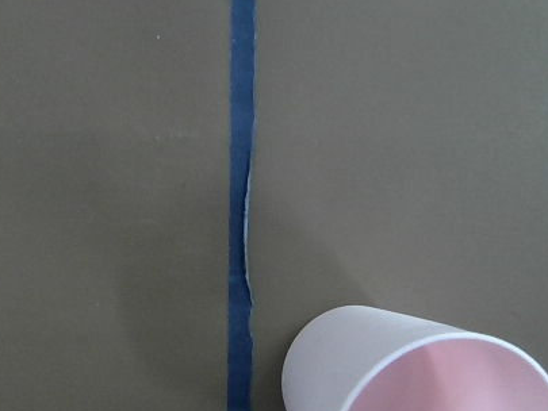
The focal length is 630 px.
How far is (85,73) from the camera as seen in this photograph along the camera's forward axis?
0.23 metres

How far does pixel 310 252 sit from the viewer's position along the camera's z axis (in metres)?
0.26

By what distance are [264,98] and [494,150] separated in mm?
104

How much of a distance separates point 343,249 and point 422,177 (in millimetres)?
46

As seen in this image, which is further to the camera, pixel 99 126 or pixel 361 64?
pixel 361 64

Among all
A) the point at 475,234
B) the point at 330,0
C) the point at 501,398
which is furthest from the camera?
the point at 475,234

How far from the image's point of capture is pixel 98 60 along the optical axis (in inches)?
9.17

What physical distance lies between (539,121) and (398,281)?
0.312 feet

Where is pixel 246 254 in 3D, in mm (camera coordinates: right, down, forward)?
(-11, 20, 251)

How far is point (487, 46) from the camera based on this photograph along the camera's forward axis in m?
0.27

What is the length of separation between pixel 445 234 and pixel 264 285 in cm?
8.1

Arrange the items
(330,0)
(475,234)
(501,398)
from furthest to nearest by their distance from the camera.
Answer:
(475,234), (330,0), (501,398)

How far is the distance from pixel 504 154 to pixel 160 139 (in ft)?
0.48

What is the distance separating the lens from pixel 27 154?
22.9cm

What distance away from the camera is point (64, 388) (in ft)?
0.78

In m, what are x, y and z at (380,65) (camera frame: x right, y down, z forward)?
(0.044, -0.058, 0.259)

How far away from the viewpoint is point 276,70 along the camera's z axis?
24.9 cm

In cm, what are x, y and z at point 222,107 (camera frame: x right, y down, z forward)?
(-2.0, -3.8, 24.5)

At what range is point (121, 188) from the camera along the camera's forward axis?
0.24 m

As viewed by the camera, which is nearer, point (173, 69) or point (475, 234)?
point (173, 69)

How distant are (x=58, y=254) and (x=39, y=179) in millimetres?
29

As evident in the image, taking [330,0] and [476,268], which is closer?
[330,0]

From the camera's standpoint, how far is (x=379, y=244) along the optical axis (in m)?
0.26
